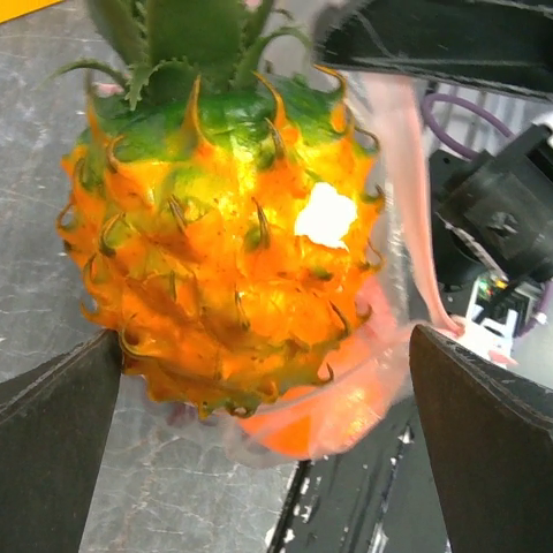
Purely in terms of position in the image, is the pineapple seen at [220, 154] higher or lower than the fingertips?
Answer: higher
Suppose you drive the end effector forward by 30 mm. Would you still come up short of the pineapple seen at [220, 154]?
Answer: no
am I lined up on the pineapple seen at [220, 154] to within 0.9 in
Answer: no
